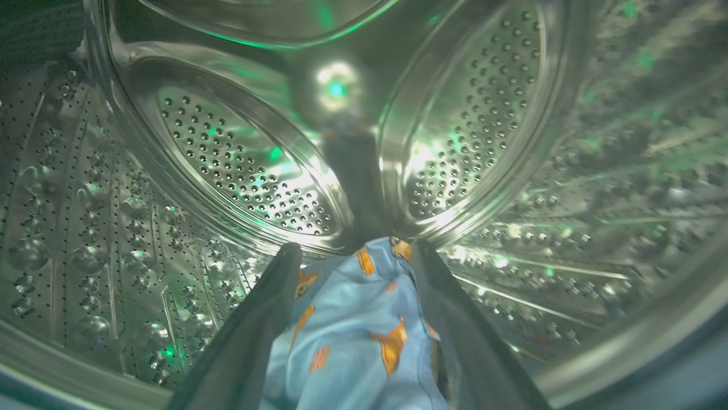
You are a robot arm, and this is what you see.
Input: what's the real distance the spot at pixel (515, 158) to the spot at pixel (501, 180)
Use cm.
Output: 3.2 cm
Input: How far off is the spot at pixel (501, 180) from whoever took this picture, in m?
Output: 0.343 m
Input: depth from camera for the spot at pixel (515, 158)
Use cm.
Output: 32.8 cm
